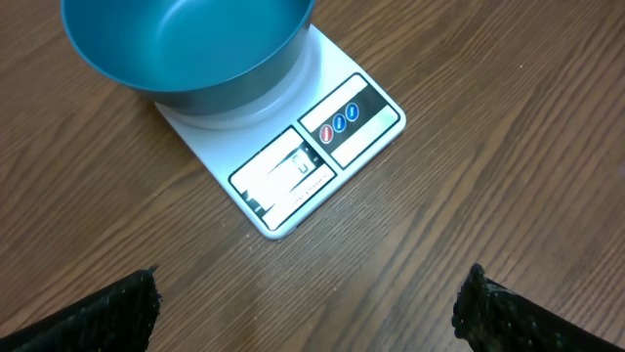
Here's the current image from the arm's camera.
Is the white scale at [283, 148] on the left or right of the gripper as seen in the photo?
Left
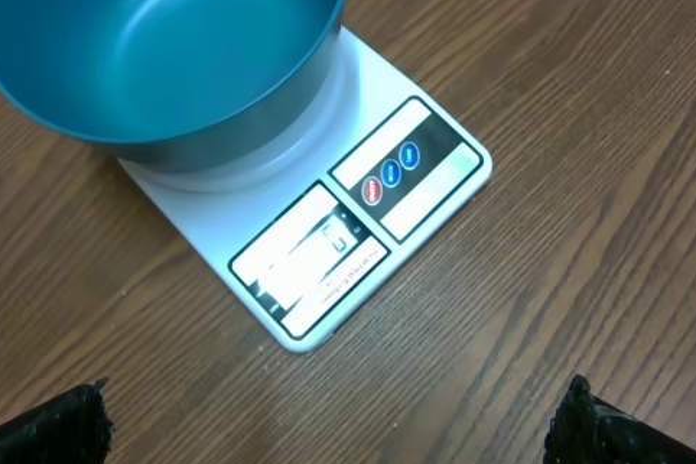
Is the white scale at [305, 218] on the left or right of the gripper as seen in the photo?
Left
